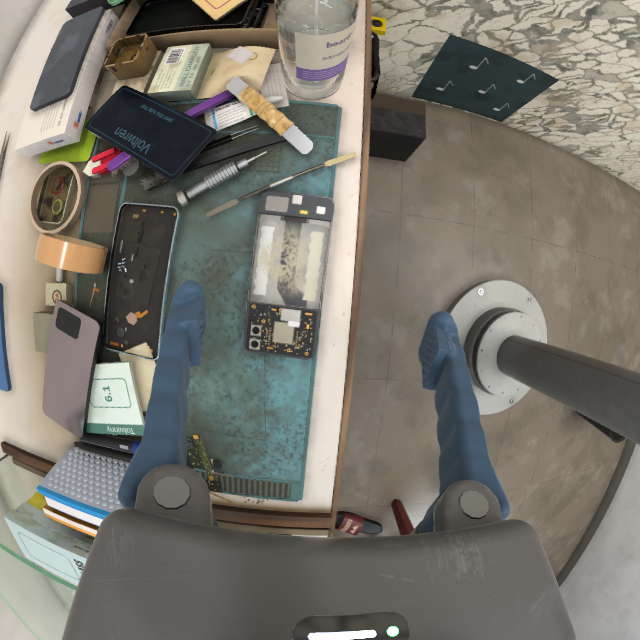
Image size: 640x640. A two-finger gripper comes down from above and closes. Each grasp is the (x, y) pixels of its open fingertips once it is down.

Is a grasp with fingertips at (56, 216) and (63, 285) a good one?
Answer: Yes

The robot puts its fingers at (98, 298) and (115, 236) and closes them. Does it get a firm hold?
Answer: No

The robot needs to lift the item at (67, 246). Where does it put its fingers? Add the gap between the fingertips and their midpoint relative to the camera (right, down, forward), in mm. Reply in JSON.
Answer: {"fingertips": [[65, 276], [76, 230]], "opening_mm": 49, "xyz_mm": [-252, -67, 246]}

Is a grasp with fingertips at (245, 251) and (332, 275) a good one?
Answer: Yes

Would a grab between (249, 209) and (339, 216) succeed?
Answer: No

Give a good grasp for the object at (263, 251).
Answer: [[241, 271], [331, 280]]

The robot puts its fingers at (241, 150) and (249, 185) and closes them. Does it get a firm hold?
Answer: Yes

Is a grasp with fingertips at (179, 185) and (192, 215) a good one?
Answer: No

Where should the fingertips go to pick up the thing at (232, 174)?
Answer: [[212, 167], [232, 187]]

